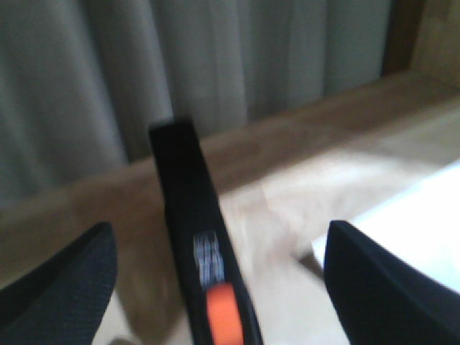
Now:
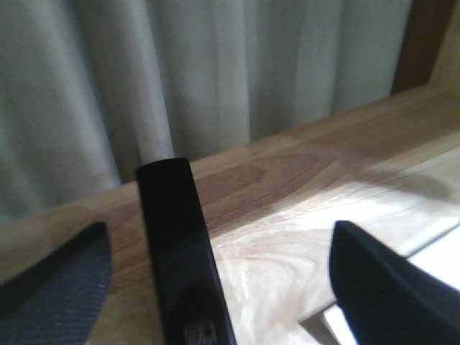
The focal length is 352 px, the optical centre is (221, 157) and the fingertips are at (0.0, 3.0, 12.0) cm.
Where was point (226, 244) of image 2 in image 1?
[228, 202]
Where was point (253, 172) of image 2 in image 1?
[250, 147]
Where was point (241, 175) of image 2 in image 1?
[239, 150]
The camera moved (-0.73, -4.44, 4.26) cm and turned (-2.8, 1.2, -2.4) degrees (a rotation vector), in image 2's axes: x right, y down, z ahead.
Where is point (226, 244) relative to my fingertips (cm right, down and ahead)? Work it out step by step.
Match in image 1: (228, 202)
Lens distortion: small
Without the rotation = (228, 202) rotated by (2.8, -1.2, 2.4) degrees = (219, 185)
Parallax in y = 185 - 244 = -59 px
Pixels from centre = 185 - 157 = 28 px
Depth = (focal length × move down - pixels from centre × move ahead) / parallax = (352 × (-4.44) - 28 × 4.26) / (-59) = (-1562.88 - 119.28) / (-59) = -1682.16 / (-59) = 28.5 cm
Right of the camera = (x - centre x) × depth / focal length = (226 - 221) × 28.5 / 352 = 0.4 cm
Down from the camera = (y - centre y) × depth / focal length = (244 - 157) × 28.5 / 352 = 7.0 cm
Offset = (right, down, depth) - fingertips = (0.4, 7.0, 28.5) - (0.0, 3.0, 12.0) = (0.4, 4.0, 16.5) cm
Between the fingers? no
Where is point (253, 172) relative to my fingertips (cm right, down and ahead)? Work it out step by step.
Match in image 1: (250, 147)
Lens distortion: small
Without the rotation = (250, 147) rotated by (2.8, -1.2, 2.4) degrees = (243, 131)
Parallax in y = 131 - 172 = -41 px
Pixels from centre = 131 - 157 = -26 px
Depth = (focal length × move down - pixels from centre × move ahead) / parallax = (352 × (-4.44) - (-26) × 4.26) / (-41) = (-1562.88 - (-110.76)) / (-41) = -1452.12 / (-41) = 35.4 cm
Right of the camera = (x - centre x) × depth / focal length = (253 - 221) × 35.4 / 352 = 3.2 cm
Down from the camera = (y - centre y) × depth / focal length = (172 - 157) × 35.4 / 352 = 1.5 cm
Offset = (right, down, depth) - fingertips = (3.2, 1.5, 35.4) - (0.0, 3.0, 12.0) = (3.2, -1.5, 23.4) cm
Between the fingers? no
